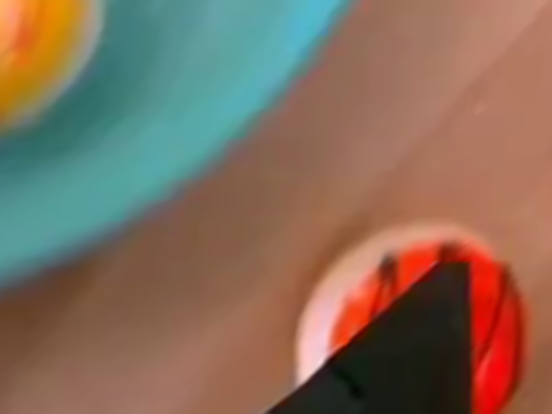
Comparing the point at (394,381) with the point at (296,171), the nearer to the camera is the point at (394,381).
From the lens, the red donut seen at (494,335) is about 0.166 m away.
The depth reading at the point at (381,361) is 0.077 m.
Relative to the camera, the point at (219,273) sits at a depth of 0.172 m.
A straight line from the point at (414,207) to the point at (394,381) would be 0.109 m long.
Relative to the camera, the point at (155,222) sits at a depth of 0.167 m.
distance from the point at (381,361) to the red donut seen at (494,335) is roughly 0.097 m
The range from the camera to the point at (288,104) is 0.168 m.
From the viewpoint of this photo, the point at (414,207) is 0.179 m away.
